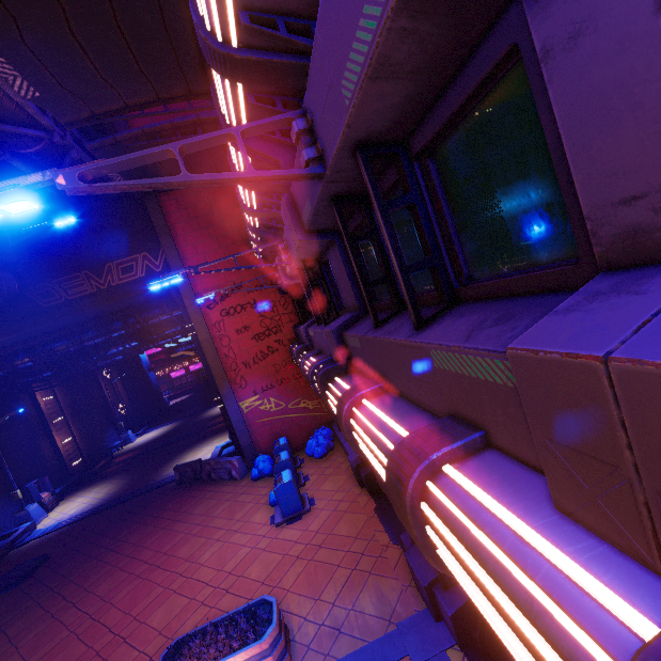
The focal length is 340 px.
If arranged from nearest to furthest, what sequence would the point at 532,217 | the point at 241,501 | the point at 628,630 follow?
the point at 628,630
the point at 532,217
the point at 241,501

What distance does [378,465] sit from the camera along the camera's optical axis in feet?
9.67

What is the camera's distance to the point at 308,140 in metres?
3.26

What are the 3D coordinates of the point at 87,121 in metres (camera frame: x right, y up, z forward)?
(-6.52, 5.60, 9.19)

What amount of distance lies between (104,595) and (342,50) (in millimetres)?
14211

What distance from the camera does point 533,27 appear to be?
141 cm

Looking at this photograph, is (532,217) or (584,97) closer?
(584,97)

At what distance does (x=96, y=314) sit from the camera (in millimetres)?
17319

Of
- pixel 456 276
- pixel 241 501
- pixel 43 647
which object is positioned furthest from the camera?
pixel 241 501

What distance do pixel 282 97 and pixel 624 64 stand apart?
4.14m

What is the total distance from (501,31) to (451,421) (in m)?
2.23

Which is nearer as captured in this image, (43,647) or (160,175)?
(43,647)

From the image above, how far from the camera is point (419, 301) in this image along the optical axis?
3.62 meters

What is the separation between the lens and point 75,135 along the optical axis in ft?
41.4

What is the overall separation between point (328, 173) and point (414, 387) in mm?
2165

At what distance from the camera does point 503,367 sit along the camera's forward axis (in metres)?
1.71

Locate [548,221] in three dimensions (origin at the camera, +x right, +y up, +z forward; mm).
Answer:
(1280, 640, 2009)

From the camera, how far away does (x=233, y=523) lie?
37.7ft

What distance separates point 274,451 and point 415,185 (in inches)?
505

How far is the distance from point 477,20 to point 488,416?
206cm

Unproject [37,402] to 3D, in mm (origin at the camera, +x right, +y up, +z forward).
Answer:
(-19921, -4877, 23273)

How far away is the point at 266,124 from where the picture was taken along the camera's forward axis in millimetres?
3221

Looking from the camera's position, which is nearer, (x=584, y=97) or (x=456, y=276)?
(x=584, y=97)
